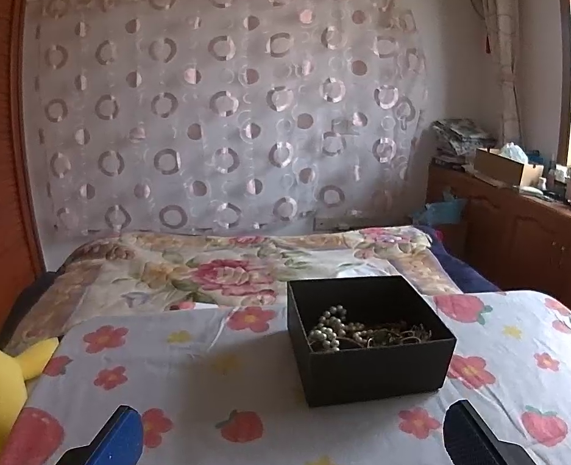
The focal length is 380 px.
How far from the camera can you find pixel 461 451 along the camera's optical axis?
8.3cm

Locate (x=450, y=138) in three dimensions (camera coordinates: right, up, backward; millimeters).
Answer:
(988, 604, -2090)

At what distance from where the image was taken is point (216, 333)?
38.7 centimetres

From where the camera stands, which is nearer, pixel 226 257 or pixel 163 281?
pixel 163 281

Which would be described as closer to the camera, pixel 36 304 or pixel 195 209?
pixel 36 304

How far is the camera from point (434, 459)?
0.222 m

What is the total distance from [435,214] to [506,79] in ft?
3.228

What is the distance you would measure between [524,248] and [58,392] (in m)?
1.795

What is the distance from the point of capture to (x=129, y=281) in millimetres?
1064

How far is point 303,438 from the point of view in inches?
9.83

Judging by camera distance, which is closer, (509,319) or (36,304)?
(509,319)

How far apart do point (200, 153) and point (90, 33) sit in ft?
3.256

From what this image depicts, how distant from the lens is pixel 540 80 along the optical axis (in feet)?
5.533

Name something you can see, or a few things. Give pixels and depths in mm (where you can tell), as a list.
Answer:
- white pearl string (331, 329)
- black open box (370, 341)
- floral quilt (247, 270): 1211 mm

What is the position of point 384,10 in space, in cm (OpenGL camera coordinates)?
(56.7, 136.6, -192.8)

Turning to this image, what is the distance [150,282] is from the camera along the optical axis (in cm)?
108.5

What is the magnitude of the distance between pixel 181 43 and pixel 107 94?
1.589 feet

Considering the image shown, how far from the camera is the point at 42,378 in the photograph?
300mm
